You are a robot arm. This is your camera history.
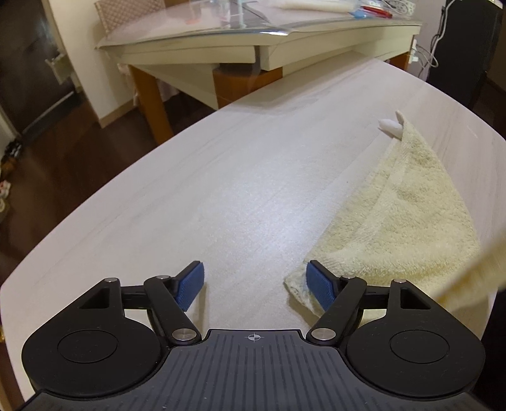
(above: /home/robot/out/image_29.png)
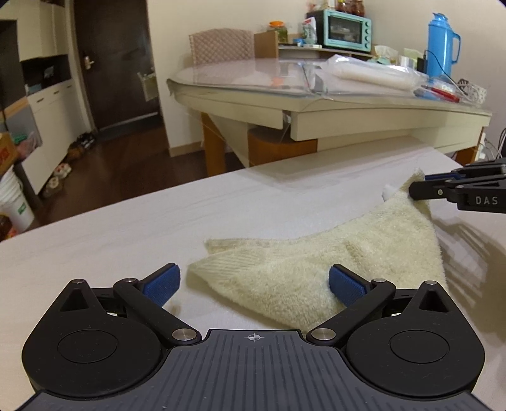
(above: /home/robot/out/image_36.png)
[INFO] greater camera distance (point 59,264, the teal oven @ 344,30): the teal oven @ 344,30
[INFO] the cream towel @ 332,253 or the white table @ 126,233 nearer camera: the cream towel
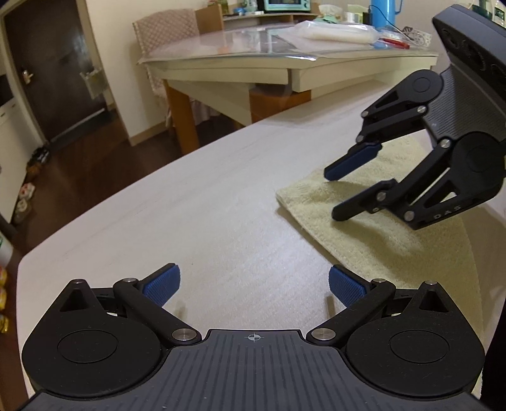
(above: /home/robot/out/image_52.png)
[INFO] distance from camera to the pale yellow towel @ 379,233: 7 inches
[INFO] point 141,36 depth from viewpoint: 41 inches
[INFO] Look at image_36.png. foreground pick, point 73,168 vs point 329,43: point 329,43
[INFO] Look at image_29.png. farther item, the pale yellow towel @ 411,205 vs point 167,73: point 167,73
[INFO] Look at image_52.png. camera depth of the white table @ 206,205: 9 inches
